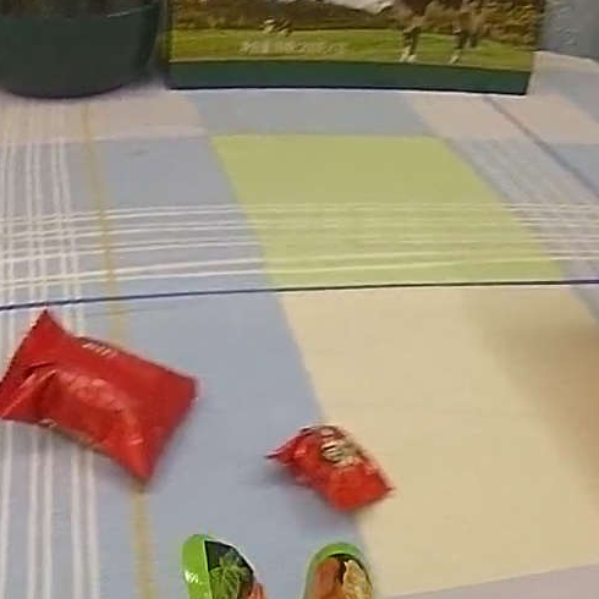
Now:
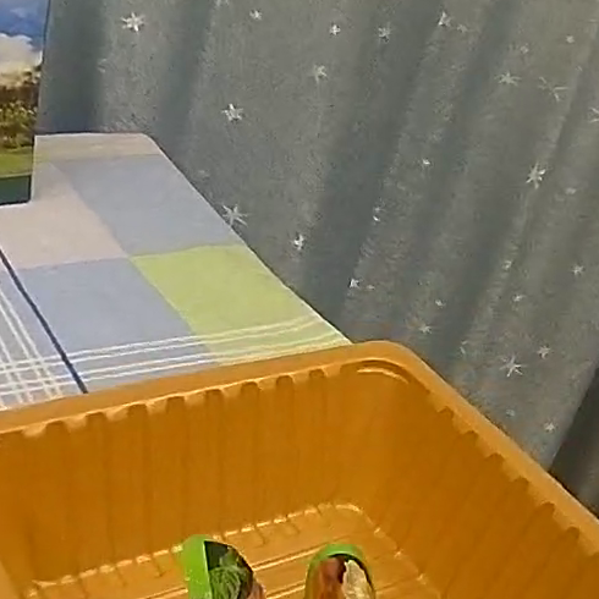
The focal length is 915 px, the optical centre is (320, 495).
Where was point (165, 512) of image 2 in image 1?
out of view
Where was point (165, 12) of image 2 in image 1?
out of view
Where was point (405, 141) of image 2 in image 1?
out of view
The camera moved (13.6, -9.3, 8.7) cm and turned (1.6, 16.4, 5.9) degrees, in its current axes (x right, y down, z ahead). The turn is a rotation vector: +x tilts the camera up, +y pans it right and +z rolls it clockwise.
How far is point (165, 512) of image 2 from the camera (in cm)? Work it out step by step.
Match in image 1: out of view, so can't triangulate
Depth by eye ≈ 35.3 cm
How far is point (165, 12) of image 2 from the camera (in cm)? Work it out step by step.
Match in image 1: out of view, so can't triangulate
Depth by eye ≈ 71.3 cm
